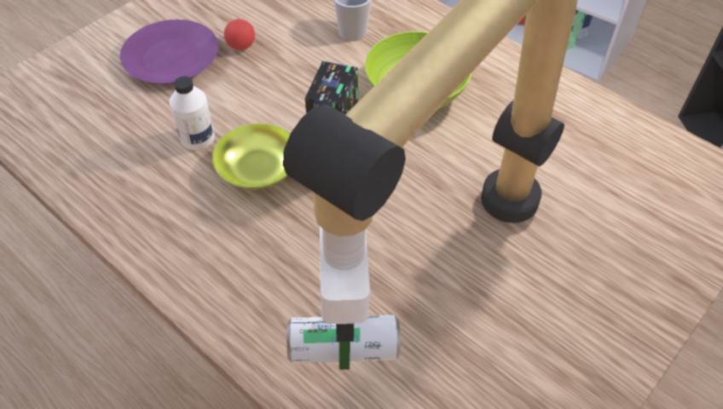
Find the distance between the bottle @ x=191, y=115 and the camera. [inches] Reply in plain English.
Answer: Its depth is about 46.9 inches.
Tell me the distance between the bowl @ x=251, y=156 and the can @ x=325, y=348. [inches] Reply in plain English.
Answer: Close to 20.0 inches.
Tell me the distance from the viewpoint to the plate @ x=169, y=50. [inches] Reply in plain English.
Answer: Its depth is about 55.7 inches.
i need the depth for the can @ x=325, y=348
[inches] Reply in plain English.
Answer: Around 32.6 inches.
